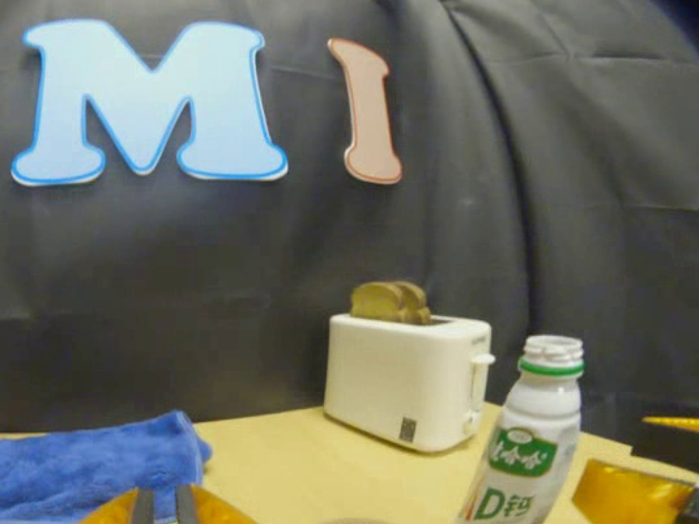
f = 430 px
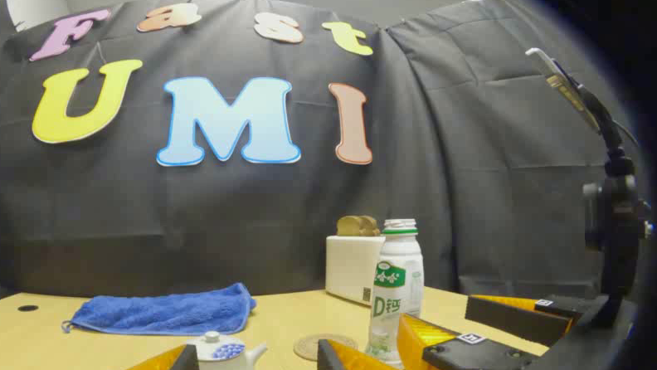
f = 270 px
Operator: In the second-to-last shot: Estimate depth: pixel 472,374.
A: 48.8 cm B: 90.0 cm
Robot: A
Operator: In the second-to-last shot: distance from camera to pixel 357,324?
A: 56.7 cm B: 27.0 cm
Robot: A
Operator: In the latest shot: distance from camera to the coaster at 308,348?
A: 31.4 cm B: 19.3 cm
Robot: A
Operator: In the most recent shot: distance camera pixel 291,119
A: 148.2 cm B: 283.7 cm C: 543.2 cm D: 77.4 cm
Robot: D
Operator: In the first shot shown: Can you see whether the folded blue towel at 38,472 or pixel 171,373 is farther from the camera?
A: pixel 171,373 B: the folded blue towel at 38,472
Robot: A
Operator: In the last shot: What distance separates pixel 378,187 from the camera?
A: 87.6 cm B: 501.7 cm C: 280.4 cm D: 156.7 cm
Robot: A
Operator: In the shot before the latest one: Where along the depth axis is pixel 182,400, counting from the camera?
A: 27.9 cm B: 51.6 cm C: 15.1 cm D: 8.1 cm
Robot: B
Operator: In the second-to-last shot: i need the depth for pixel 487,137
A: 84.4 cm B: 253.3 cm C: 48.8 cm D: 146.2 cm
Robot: A
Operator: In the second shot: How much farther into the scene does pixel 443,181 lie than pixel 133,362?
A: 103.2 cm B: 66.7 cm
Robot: B
